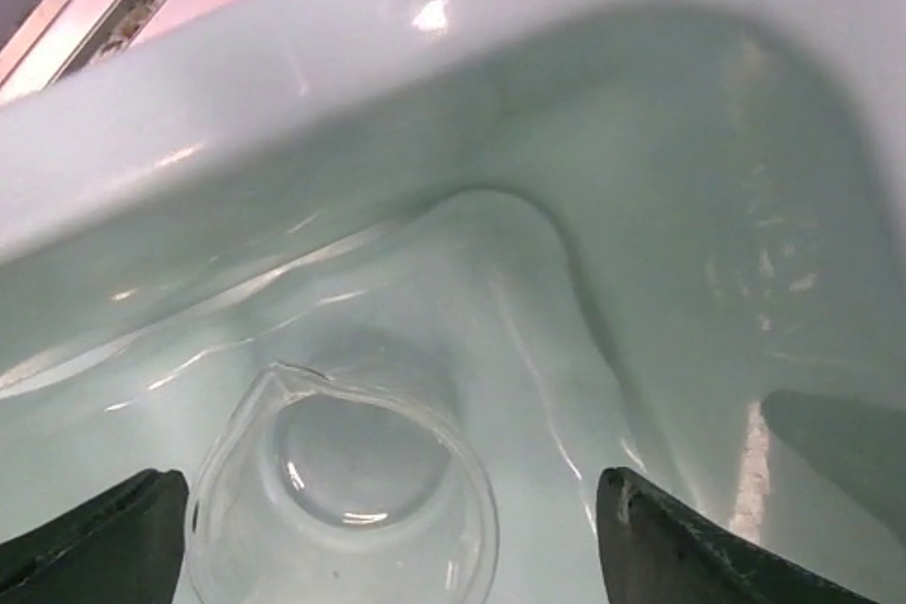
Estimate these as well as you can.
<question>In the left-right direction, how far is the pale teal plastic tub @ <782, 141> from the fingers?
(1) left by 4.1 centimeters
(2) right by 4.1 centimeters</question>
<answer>2</answer>
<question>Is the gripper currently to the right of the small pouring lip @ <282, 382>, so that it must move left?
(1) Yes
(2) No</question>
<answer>1</answer>
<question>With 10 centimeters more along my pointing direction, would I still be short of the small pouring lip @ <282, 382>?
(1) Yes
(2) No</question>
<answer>2</answer>
